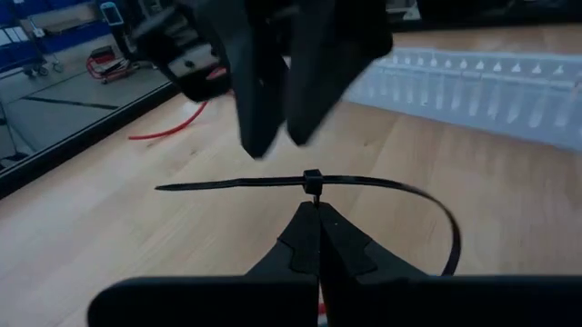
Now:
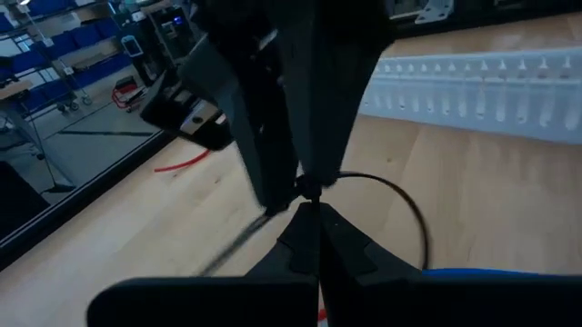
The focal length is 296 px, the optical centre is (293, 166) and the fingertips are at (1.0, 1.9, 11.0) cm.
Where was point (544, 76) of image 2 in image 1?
[516, 78]
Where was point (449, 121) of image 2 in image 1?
[426, 112]
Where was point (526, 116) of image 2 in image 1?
[496, 113]
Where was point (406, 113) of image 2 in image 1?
[387, 102]
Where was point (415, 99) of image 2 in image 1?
[396, 89]
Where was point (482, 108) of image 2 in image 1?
[457, 103]
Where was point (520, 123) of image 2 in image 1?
[490, 118]
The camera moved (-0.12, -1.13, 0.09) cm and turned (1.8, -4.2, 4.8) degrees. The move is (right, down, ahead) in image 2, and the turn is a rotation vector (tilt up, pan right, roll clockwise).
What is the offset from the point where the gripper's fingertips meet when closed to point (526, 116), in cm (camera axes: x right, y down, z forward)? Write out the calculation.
Same point in image 1: (496, 113)
Lens distortion: small
With the camera's turn undone = (496, 113) rotated by (-1.8, 4.2, -4.8) degrees = (523, 101)
Parallax in y = 101 − 116 = -15 px
Pixels from centre = 101 − 166 = -65 px
Depth = (focal length × move down − pixels from centre × move ahead) ÷ parallax = (296 × (-1.13) − (-65) × 0.09) ÷ (-15) = (-334.48 − (-5.85)) ÷ (-15) = -328.63 ÷ (-15) = 21.9 cm
Right of the camera ≈ 17.6 cm
Down from the camera ≈ -3.7 cm
From the fingertips = (right, down, depth) − fingertips = (17.6, -3.7, 21.9) − (1.0, 1.9, 11.0) = (16.6, -5.6, 10.9) cm
Between the fingers? no
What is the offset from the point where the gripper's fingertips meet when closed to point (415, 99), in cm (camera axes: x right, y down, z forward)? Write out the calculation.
Same point in image 1: (396, 89)
Lens distortion: small
With the camera's turn undone = (396, 89) rotated by (-1.8, 4.2, -4.8) degrees = (413, 87)
Parallax in y = 87 − 99 = -12 px
Pixels from centre = 87 − 166 = -79 px
Depth = (focal length × move down − pixels from centre × move ahead) ÷ parallax = (296 × (-1.13) − (-79) × 0.09) ÷ (-12) = (-334.48 − (-7.11)) ÷ (-12) = -327.37 ÷ (-12) = 27.3 cm
Right of the camera = (x − centre x) × depth ÷ focal length = (415 − 293) × 27.3 ÷ 296 = 11.3 cm
Down from the camera = (y − centre y) × depth ÷ focal length = (99 − 166) × 27.3 ÷ 296 = -6.2 cm
From the fingertips = (right, down, depth) − fingertips = (11.3, -6.2, 27.3) − (1.0, 1.9, 11.0) = (10.3, -8.1, 16.3) cm
Between the fingers? no
